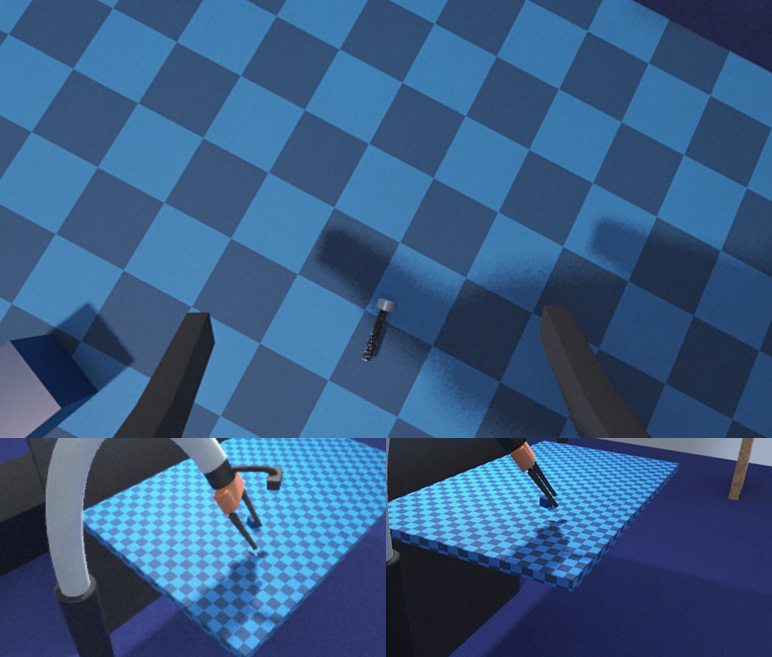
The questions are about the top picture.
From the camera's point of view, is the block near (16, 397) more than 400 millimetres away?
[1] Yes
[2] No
2
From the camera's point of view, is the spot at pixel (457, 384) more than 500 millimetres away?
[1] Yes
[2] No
2
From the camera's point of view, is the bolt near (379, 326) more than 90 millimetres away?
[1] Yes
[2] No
1
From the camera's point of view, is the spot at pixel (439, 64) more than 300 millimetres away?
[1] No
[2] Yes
1
